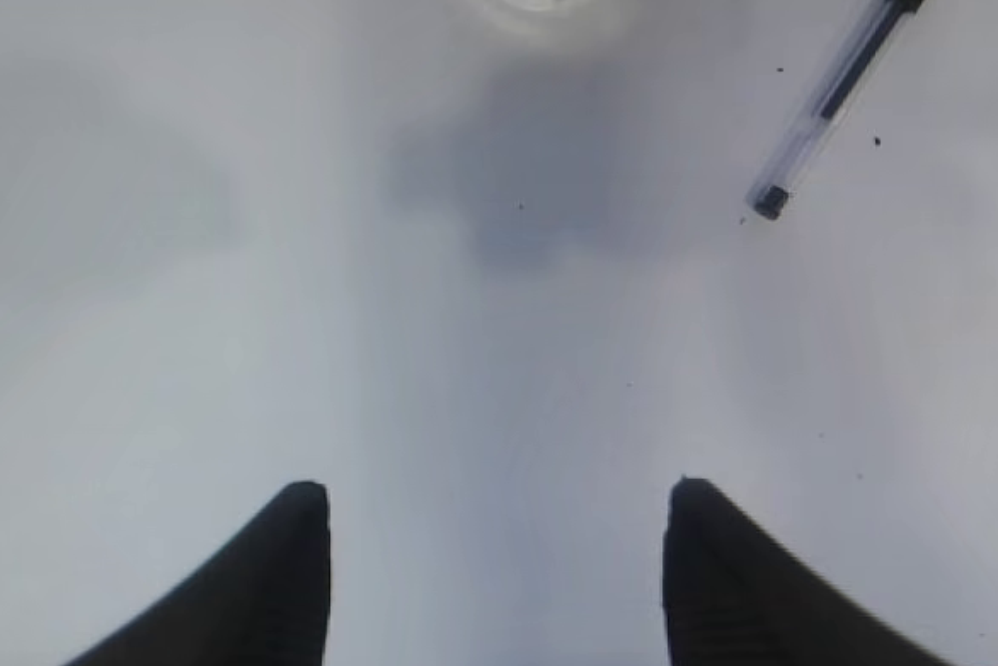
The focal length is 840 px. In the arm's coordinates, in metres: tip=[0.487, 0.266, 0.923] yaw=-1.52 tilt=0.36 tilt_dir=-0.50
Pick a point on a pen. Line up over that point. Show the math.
Pen: pixel (811, 133)
Where the gripper would land: (403, 390)
Gap right in the image ≈ 0.137 m
Gap up in the image ≈ 0.085 m
Image right, in the arm's axes = (cos(yaw), sin(yaw)) = (cos(-1.52), sin(-1.52)) = (0.051, -0.999)
Image up, in the arm's axes = (-sin(yaw), cos(yaw)) = (0.999, 0.051)
Move = gap right · image right + gap up · image up = 0.137 · (0.051, -0.999) + 0.085 · (0.999, 0.051) = (0.092, -0.133) m
Target = tip + move = (0.487, 0.266) + (0.092, -0.133) = (0.579, 0.133) m
Length of the move = √(0.092² + (-0.133)²) = 0.162 m
Lined up before moving (within 0.02 m)? 0.162 ≥ 0.02, so no
